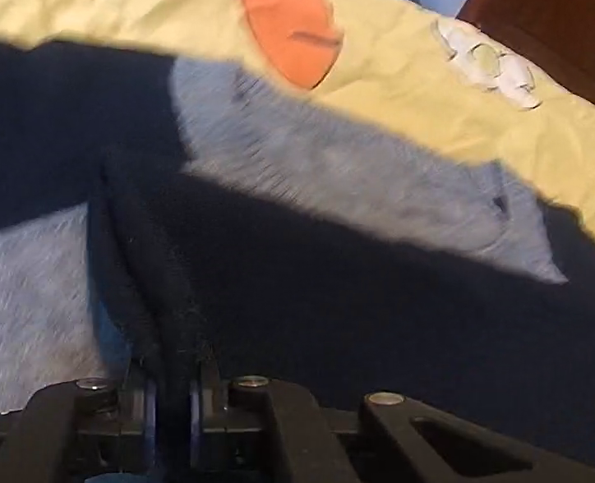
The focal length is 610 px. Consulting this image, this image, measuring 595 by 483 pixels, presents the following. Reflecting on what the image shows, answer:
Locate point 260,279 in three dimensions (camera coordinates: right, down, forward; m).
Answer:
(-0.011, 0.012, 0.191)

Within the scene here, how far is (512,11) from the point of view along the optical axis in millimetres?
2086

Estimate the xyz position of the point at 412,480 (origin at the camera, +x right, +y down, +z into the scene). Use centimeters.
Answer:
(1.6, 3.2, 7.7)

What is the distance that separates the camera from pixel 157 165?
0.663ft

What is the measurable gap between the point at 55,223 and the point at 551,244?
251mm

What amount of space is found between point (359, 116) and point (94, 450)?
0.237 m

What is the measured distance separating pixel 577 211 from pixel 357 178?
170 mm

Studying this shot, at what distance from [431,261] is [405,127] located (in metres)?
0.100

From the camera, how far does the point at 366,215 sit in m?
0.251

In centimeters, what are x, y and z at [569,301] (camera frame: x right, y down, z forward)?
(13.3, 3.0, 27.7)

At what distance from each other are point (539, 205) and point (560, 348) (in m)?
0.113

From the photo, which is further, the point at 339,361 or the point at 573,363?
the point at 573,363

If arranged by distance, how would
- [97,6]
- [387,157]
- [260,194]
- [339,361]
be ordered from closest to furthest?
[339,361] → [260,194] → [97,6] → [387,157]

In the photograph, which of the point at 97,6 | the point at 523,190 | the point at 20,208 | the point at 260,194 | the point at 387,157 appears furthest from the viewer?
the point at 523,190

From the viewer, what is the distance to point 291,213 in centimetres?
21.7

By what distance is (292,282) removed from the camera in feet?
0.646

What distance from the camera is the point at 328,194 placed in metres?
0.247

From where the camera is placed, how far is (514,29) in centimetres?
213.5

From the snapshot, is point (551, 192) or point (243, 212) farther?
point (551, 192)

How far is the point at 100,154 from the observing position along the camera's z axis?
19.7 centimetres

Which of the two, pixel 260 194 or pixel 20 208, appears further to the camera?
pixel 260 194

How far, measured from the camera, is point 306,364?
18.1 cm

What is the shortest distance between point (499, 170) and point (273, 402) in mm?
269
